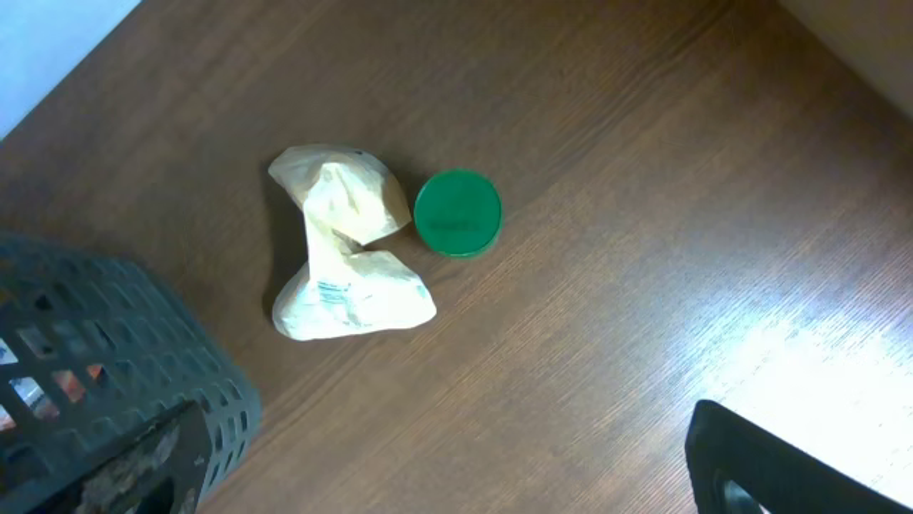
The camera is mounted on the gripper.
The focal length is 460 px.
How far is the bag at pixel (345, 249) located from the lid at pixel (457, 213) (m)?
0.101 m.
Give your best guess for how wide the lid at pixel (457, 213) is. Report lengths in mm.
67 mm.
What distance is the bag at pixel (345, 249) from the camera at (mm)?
381 mm.
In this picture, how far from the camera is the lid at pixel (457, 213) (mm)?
347 mm.
